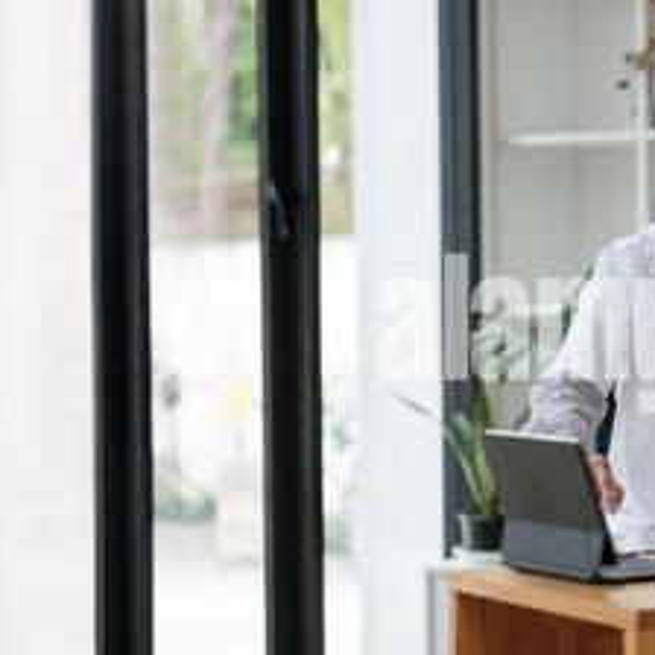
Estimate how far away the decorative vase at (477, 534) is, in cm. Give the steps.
Edges: (459, 532), (502, 532)
Physical size ~ 10.0 cm
Apparent size = 502 - 459 = 43 px
Focal length ~ 1990 px
Distance = focal length * physical size / apparent size = 1990 * 10.0 / 43 = 462.8 cm
